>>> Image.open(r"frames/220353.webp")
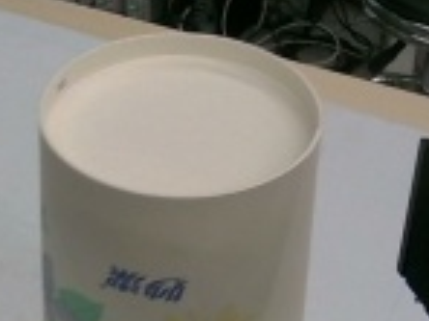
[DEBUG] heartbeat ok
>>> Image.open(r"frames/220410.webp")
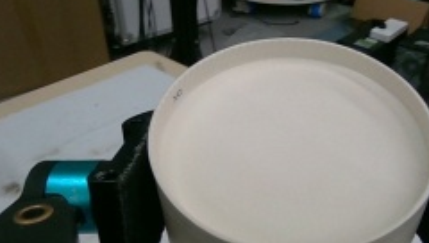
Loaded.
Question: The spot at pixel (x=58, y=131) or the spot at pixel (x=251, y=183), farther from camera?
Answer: The spot at pixel (x=58, y=131) lies farther out.

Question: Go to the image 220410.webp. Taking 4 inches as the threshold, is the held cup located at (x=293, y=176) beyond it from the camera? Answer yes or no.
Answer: No

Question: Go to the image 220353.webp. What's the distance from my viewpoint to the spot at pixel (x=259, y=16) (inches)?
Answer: It's about 73.6 inches away.

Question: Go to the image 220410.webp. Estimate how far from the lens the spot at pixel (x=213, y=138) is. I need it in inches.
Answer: 3.3 inches from the camera.

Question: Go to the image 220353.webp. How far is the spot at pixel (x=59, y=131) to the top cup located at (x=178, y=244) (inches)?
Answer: 1.3 inches

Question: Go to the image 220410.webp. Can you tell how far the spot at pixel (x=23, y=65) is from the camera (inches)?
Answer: Estimated at 78.7 inches.

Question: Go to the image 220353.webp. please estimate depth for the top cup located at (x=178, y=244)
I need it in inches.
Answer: I'd estimate 4.4 inches.

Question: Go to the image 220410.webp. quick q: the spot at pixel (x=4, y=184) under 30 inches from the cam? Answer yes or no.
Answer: Yes

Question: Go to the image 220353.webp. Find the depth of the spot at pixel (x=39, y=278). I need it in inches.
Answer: It's about 12.6 inches away.

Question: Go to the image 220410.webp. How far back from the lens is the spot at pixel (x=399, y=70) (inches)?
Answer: Close to 66.9 inches.

